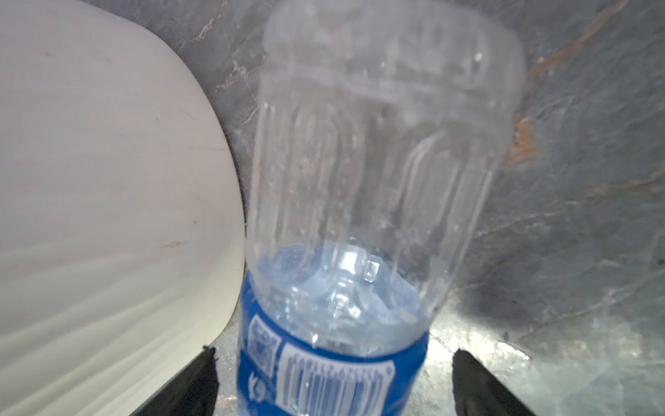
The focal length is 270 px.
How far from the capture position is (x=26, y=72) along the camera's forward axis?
8.4cm

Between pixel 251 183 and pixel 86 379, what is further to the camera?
pixel 251 183

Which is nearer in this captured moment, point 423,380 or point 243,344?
point 243,344

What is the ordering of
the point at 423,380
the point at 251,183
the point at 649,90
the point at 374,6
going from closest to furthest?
the point at 649,90, the point at 374,6, the point at 423,380, the point at 251,183

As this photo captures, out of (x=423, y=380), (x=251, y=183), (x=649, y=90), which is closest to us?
(x=649, y=90)

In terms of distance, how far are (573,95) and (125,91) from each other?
15.8 cm

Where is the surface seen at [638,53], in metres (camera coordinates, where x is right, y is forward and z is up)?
(0.084, 0.074, 0.040)

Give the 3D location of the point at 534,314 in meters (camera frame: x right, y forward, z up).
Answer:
(0.073, 0.098, -0.036)

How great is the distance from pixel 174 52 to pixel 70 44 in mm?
56

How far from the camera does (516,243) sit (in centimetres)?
9.6

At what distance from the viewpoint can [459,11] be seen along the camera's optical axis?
0.298 feet

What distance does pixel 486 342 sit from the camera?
10.8 cm

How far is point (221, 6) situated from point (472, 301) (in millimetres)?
169

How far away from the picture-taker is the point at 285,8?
0.119 metres

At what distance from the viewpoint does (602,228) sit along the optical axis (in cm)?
8.5

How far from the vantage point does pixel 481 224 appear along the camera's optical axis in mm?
100

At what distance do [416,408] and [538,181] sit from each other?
10.8 centimetres

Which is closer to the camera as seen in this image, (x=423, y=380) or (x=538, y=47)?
(x=538, y=47)

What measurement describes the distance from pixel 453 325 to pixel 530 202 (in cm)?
5.4

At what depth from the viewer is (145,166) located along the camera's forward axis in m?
0.107

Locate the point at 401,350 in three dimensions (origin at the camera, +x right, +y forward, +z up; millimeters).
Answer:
(18, 71, -35)

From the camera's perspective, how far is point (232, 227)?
14.5 cm

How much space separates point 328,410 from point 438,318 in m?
0.065
